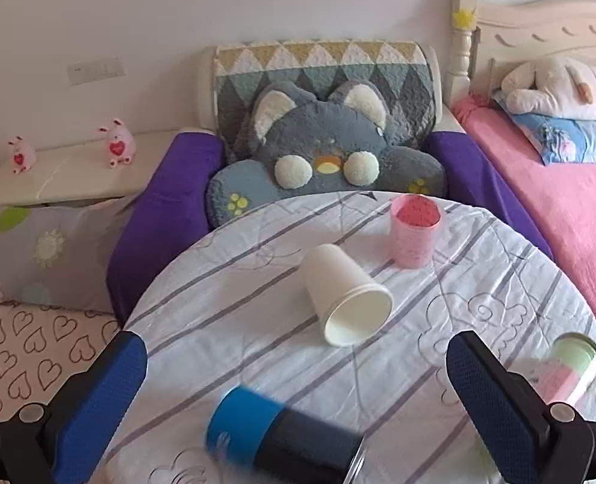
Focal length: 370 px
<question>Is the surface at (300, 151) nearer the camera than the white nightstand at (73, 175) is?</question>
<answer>Yes</answer>
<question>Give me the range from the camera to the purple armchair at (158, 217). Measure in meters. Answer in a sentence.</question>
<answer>The depth of the purple armchair at (158, 217) is 0.779 meters.</answer>
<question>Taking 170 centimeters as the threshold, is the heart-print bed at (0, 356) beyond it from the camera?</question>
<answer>No</answer>
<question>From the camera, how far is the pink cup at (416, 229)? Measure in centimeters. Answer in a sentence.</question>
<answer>The z-distance from the camera to the pink cup at (416, 229) is 40.0 centimeters.</answer>
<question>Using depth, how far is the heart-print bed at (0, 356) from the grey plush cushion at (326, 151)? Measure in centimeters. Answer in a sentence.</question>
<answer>The vector from the heart-print bed at (0, 356) to the grey plush cushion at (326, 151) has a length of 113.8 centimeters.</answer>
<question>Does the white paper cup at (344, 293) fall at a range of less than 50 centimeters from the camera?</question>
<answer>Yes</answer>
